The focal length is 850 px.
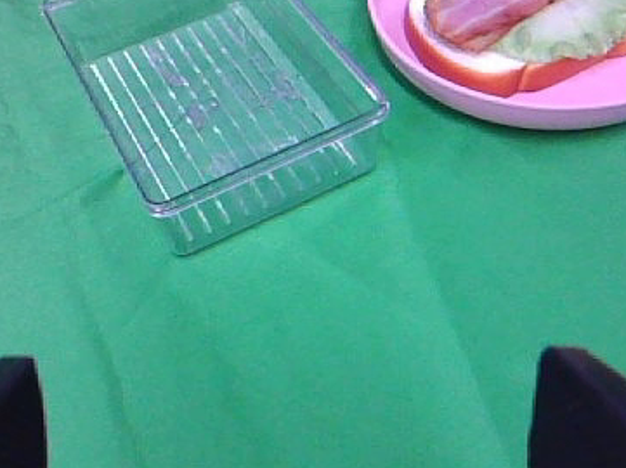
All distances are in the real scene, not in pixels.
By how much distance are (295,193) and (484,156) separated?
10.7 cm

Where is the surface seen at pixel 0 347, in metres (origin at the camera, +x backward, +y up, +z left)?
(-0.416, -0.055, 0.152)

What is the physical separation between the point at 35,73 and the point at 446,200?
10.72 inches

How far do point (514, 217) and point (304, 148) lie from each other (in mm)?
114

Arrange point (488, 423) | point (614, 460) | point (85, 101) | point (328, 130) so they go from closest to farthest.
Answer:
point (614, 460) < point (488, 423) < point (328, 130) < point (85, 101)

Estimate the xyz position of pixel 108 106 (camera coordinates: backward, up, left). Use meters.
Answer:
(-0.510, 0.077, 0.124)

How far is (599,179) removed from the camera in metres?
0.45

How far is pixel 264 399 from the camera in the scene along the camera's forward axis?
39.1cm

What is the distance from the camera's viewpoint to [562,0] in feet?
1.63

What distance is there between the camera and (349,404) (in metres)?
0.39

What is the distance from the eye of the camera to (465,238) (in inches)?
17.22

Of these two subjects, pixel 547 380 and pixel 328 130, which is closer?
pixel 547 380

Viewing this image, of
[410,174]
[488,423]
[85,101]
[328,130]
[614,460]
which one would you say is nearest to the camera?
[614,460]

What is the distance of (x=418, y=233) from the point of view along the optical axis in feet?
1.45

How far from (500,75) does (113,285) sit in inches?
9.40

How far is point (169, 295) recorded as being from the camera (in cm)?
42.8

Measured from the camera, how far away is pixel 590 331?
1.318ft

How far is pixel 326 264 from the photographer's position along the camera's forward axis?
43.2 cm

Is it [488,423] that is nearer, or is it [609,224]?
[488,423]

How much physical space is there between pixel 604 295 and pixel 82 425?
0.817 ft

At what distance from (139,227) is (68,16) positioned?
0.15m

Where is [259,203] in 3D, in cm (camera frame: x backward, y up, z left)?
(-44.0, 1.6, 2.8)

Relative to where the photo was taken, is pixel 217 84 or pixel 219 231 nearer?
pixel 219 231
